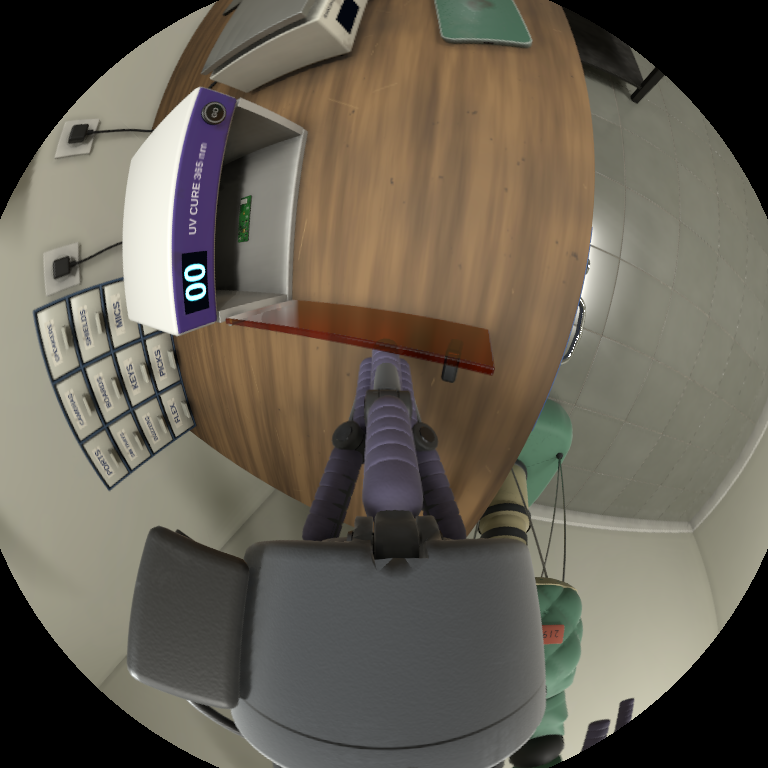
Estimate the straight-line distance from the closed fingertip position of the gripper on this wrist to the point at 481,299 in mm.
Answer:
83

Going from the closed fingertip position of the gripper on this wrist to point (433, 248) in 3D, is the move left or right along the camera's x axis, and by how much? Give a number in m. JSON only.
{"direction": "right", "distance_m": 0.032}

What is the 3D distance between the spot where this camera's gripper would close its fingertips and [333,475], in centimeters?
6.1

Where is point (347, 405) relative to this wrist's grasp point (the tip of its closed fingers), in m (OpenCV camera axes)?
(-0.034, 0.026, 0.097)

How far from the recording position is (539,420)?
0.727 m

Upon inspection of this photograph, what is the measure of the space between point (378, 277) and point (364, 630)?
0.602 feet

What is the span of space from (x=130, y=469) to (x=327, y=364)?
0.424m

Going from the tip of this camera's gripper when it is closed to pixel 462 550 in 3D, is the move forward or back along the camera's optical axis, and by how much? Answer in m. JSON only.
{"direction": "back", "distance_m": 0.096}

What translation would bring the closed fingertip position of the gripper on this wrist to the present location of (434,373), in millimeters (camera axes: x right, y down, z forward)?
(37, -2, 54)

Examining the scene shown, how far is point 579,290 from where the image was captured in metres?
0.122

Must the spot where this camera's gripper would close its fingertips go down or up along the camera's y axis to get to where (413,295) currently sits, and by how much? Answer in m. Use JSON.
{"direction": "up", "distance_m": 0.055}

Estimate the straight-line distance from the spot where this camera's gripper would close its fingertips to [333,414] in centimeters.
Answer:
12.5

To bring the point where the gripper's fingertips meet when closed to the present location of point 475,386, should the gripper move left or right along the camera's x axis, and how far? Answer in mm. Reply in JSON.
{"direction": "right", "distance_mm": 67}

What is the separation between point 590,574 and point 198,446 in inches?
66.71

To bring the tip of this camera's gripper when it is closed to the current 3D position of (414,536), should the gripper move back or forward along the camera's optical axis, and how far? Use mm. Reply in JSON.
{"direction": "back", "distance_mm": 91}

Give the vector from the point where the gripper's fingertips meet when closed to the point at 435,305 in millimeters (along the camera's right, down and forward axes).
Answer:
(35, -47, 33)

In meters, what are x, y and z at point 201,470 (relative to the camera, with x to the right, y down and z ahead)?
(-0.581, 0.275, 0.622)

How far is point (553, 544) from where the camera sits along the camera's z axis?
84.6cm

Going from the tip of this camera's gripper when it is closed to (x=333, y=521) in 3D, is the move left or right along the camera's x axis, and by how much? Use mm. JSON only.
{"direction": "left", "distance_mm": 19}

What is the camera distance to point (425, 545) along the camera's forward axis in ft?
0.118
